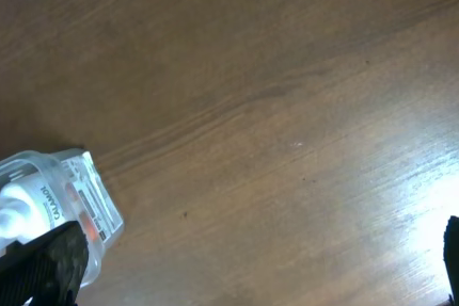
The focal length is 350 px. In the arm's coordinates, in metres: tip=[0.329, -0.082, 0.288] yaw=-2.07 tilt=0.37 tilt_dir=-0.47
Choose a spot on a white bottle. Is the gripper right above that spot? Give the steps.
White bottle: pixel (28, 215)
Spot straight below the gripper: (256, 131)
Error right in the picture ≈ -0.201 m
Error up in the picture ≈ -0.066 m
Picture right, in the arm's axes = (cos(yaw), sin(yaw)) = (cos(-2.07), sin(-2.07)) = (-0.479, -0.878)
Picture up, in the arm's axes = (-sin(yaw), cos(yaw)) = (0.878, -0.479)
Move = error right · picture right + error up · picture up = -0.201 · (-0.479, -0.878) + (-0.066) · (0.878, -0.479) = (0.038, 0.208) m
Target = tip + move = (0.329, -0.082) + (0.038, 0.208) = (0.367, 0.126) m
Distance to move = √(0.038² + 0.208²) = 0.211 m
Lined up (within 0.02 m)? 0.211 ≥ 0.02, so no
